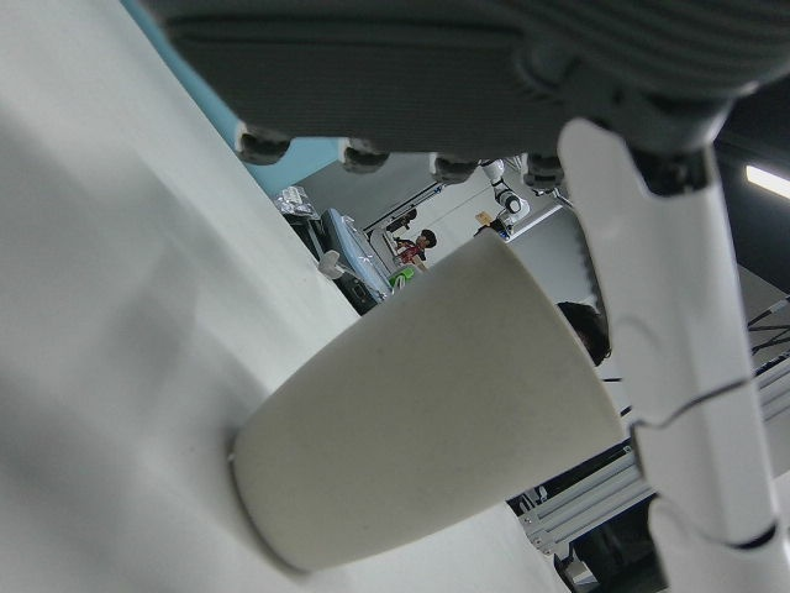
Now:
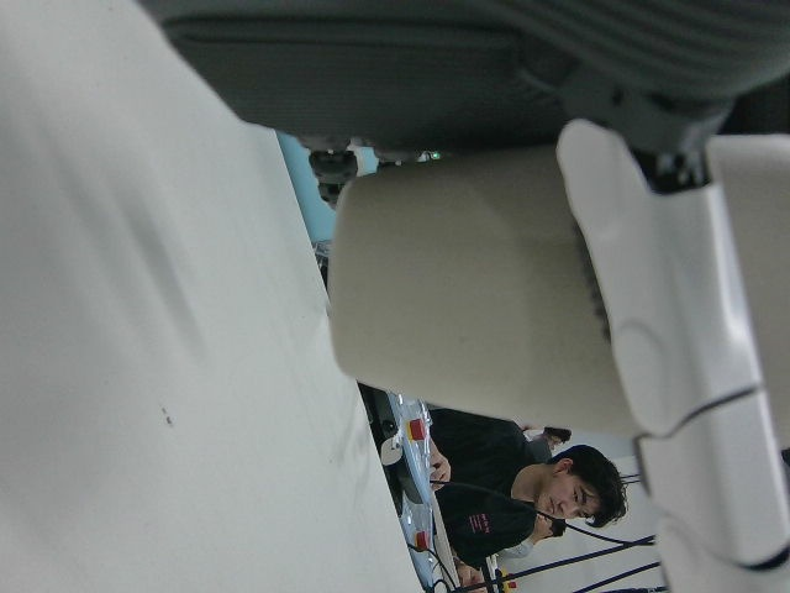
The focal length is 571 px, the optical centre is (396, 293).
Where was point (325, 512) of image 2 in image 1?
hidden
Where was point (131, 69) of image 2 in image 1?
[3, 30]
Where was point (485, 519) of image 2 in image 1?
hidden
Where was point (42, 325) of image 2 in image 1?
[87, 413]
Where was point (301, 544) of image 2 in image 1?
hidden
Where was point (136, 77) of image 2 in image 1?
[13, 39]
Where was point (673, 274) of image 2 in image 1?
moved
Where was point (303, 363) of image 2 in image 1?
[329, 329]
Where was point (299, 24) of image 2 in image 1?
on the gripper
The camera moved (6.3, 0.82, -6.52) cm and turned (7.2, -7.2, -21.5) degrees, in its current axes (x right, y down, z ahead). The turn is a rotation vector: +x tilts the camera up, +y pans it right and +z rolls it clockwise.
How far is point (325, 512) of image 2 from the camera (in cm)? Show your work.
In image 1: hidden, so can't triangulate
Depth by eye ~ 44.7 cm
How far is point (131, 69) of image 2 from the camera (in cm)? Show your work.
In image 1: (3, 30)
Lens distortion: small
Corrected for the turn = (3, 30) rotated by (-7.2, 7.2, 21.5) degrees = (212, 28)
Disparity in x = 212 - 131 = 81 px
Pixels from centre = 212 - 396 = -184 px
Depth = (focal length * move right - pixels from centre * move ahead) / disparity = (571 * 6.3 - (-184) * (-6.52)) / 81 = (3597.3 - 1199.68) / 81 = 2397.62 / 81 = 29.6 cm
